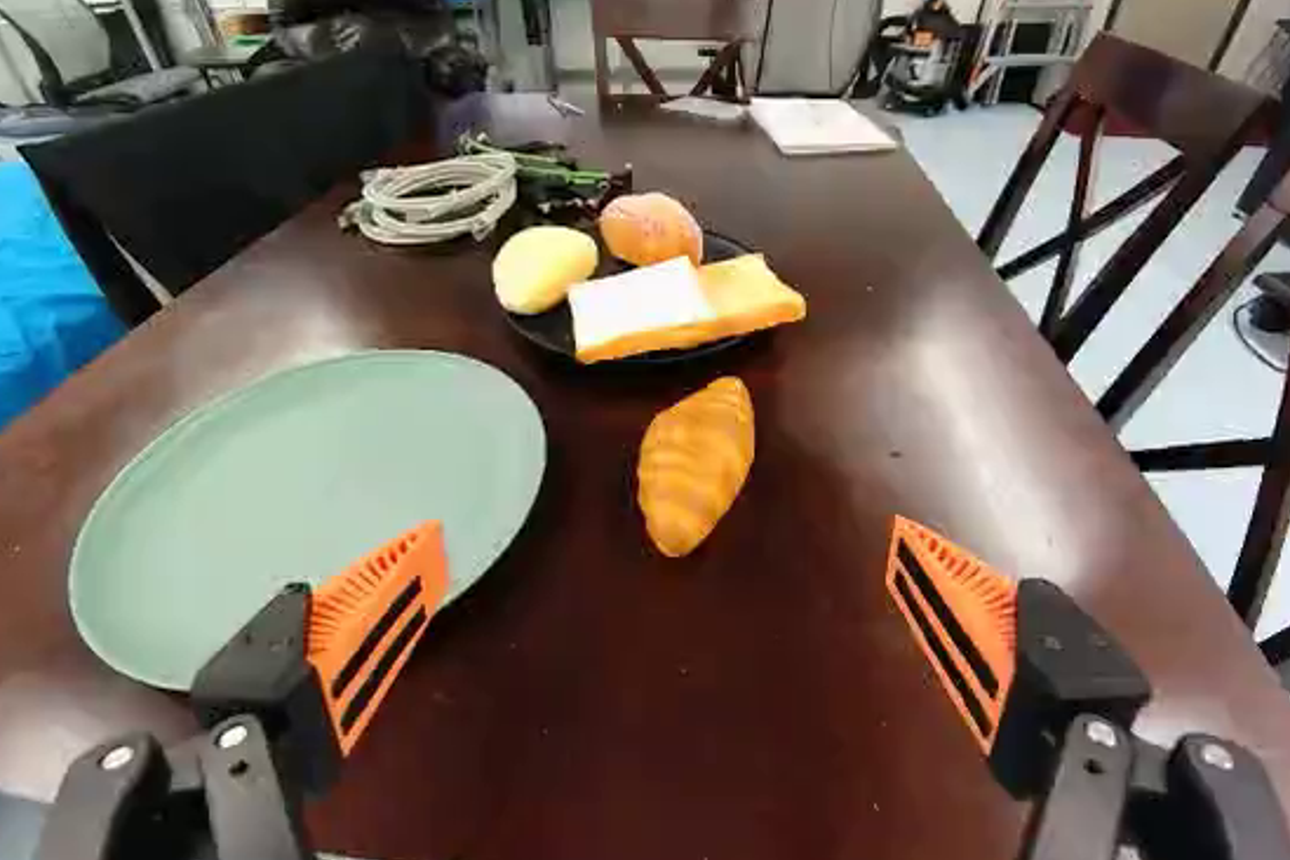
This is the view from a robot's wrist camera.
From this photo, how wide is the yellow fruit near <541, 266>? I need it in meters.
About 0.067 meters, judging by the image.
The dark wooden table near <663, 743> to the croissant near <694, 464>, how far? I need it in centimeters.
roughly 13.7 centimeters
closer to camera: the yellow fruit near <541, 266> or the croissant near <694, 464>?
The croissant is nearer.
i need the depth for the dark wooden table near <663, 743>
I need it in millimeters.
The depth is 243 millimeters.
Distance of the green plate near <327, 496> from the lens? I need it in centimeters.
It's roughly 34.4 centimeters from the lens.
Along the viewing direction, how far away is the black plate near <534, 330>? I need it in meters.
Its depth is about 0.474 meters.
